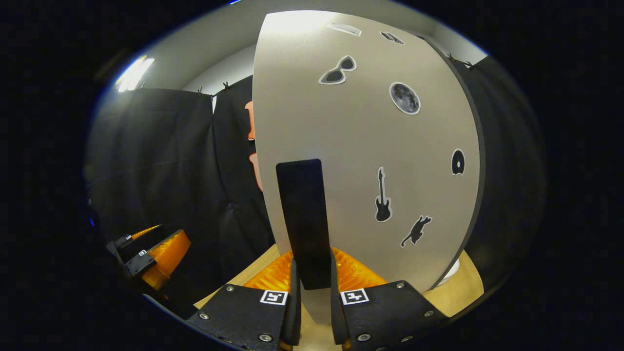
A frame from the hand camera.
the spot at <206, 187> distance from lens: 77 centimetres.
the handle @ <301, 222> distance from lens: 12 centimetres.
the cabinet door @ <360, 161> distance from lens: 14 centimetres.
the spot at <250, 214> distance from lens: 87 centimetres.
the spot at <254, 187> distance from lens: 91 centimetres.
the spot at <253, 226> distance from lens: 85 centimetres.
